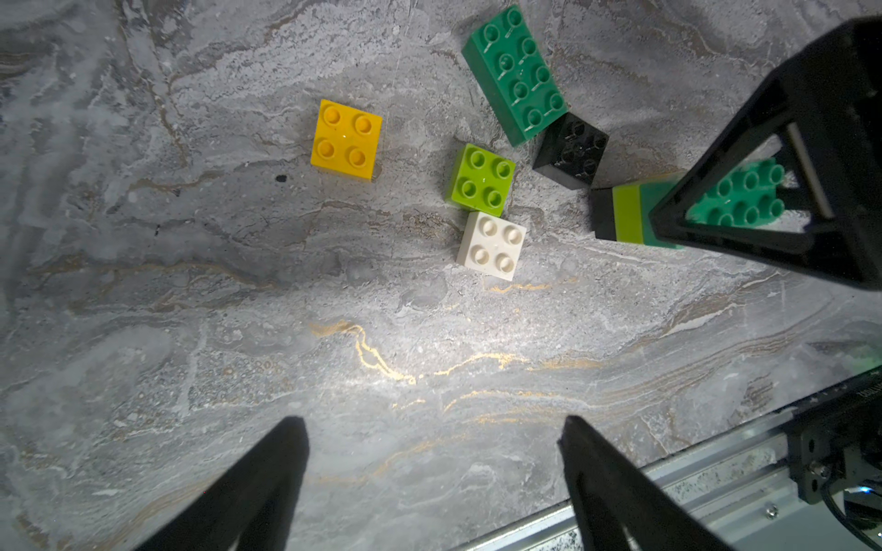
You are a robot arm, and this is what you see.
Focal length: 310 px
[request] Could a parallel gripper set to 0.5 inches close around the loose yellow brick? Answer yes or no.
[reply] No.
